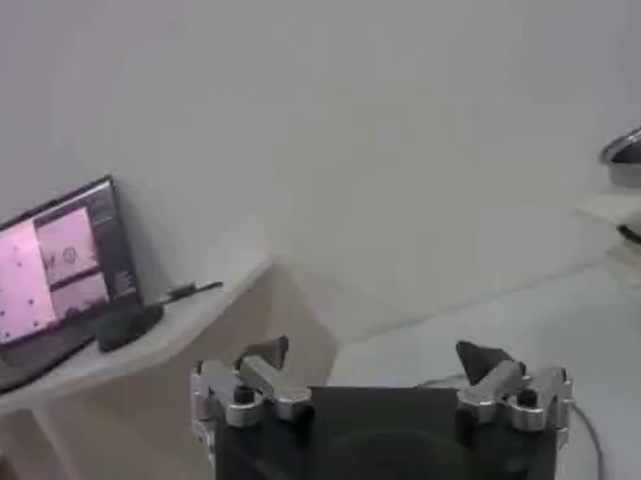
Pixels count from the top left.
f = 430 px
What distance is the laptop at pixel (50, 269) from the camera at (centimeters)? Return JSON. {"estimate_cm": 85.5}
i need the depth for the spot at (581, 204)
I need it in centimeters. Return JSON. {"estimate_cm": 38.0}
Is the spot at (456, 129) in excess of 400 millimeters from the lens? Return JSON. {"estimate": true}
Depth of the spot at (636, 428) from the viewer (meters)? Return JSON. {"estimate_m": 0.355}
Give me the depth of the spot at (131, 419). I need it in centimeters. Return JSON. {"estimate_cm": 92.3}
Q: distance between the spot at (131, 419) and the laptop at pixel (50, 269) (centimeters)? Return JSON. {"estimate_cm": 34.6}
